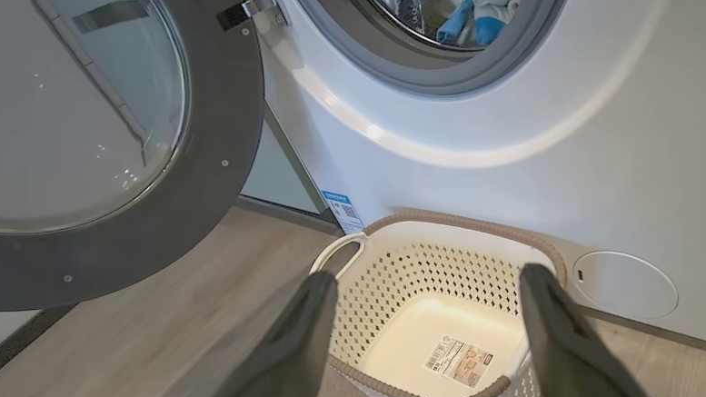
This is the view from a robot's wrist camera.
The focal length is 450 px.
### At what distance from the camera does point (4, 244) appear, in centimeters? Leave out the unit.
45.9

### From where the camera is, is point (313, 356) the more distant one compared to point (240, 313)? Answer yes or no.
No.

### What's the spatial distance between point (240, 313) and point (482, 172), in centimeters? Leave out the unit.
55.9

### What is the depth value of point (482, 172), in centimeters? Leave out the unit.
47.1

